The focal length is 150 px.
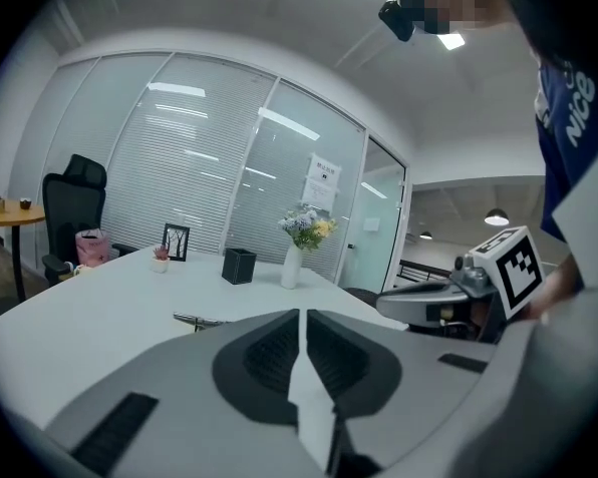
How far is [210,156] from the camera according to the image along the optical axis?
92.8cm

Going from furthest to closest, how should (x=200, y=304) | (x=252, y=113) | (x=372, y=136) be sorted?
1. (x=372, y=136)
2. (x=252, y=113)
3. (x=200, y=304)

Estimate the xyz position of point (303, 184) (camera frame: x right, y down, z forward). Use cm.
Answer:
(3.8, -46.1, 124.2)

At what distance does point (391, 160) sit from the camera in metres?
1.803

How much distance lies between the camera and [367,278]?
6.104 feet

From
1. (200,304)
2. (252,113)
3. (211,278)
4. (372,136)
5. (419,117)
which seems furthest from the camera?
(419,117)

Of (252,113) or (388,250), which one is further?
(388,250)

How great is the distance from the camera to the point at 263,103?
1.010m

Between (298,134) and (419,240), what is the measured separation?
5.098 metres

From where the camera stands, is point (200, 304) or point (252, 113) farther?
point (252, 113)

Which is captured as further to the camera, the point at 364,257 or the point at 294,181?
the point at 364,257

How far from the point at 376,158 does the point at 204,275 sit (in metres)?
2.148

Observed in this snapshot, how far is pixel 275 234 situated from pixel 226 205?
17.01 inches

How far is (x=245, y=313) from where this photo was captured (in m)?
0.359

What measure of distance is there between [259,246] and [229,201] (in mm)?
400

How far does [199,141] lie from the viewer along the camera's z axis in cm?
87.9

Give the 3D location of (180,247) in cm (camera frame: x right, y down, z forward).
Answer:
(-52.4, 3.6, 57.0)

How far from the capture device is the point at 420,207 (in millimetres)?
3714

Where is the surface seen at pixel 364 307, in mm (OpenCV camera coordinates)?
(271, 284, 568)

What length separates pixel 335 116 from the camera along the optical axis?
129.5 cm

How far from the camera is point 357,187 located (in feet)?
4.790

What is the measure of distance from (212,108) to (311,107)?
2.923ft

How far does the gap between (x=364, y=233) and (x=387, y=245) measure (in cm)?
46.5
